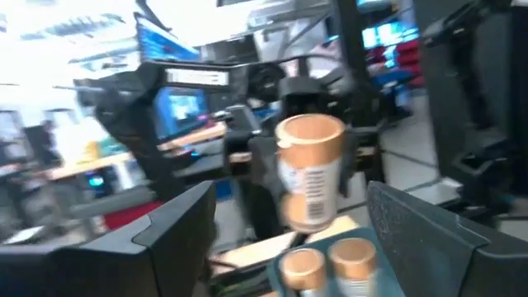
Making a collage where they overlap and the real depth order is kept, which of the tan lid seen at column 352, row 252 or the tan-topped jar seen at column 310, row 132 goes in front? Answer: the tan-topped jar
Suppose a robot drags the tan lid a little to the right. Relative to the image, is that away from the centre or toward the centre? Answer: away from the centre
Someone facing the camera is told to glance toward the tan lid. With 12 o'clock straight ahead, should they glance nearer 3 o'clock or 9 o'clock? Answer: 9 o'clock
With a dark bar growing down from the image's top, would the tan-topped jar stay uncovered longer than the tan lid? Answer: no
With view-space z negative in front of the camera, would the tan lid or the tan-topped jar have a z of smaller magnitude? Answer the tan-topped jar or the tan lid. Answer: the tan-topped jar
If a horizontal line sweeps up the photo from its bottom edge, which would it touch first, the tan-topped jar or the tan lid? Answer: the tan lid
